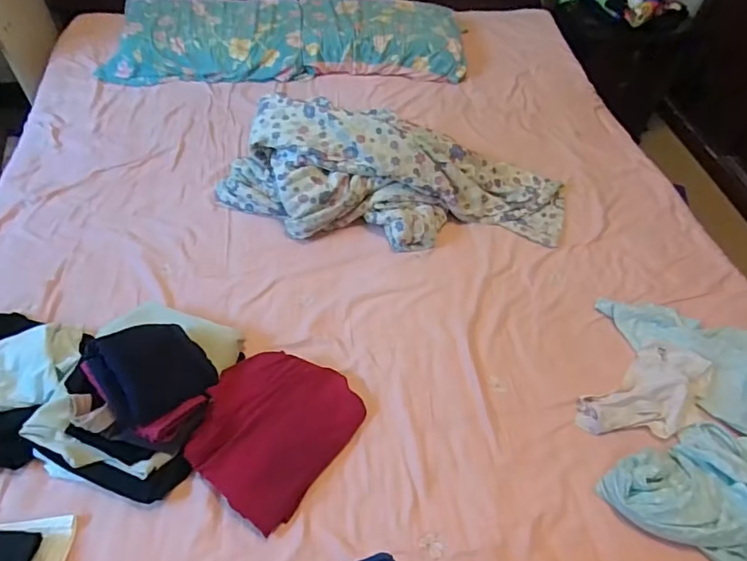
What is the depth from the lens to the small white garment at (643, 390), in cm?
89.8
